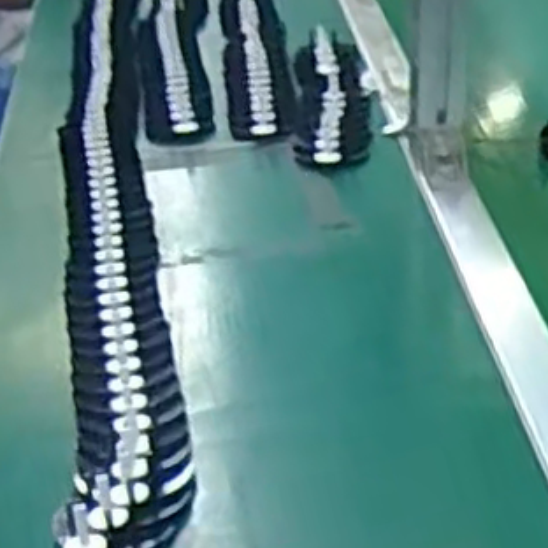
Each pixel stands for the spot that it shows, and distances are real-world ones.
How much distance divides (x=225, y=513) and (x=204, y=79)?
1.985 feet

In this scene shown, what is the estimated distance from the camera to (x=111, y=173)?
964 mm

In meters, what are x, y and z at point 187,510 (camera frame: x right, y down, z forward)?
(-0.047, 0.127, 0.624)

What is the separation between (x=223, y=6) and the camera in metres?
1.347

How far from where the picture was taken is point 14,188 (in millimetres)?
1232

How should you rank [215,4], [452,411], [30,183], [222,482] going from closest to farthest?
[222,482], [452,411], [30,183], [215,4]

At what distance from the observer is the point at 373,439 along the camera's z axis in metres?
0.694

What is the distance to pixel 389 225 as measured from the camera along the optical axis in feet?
2.901

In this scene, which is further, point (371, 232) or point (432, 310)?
point (371, 232)

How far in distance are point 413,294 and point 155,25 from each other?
0.579 metres

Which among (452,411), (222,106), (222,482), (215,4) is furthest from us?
(215,4)

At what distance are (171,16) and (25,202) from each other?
10.01 inches

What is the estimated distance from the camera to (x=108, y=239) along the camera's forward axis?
88.8 cm

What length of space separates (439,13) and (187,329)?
35.4 centimetres

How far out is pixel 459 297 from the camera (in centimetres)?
79.2

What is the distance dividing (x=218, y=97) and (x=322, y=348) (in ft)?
1.379

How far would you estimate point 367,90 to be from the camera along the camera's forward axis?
3.564 feet

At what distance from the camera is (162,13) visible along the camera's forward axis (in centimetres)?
127.3

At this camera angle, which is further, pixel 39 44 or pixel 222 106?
pixel 39 44

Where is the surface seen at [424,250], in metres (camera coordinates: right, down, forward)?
(0.107, -0.017, 0.831)

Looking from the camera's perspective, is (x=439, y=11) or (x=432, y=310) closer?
(x=432, y=310)

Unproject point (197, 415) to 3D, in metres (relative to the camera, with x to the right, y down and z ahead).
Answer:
(-0.046, 0.086, 0.711)

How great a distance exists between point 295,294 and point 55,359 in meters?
0.499
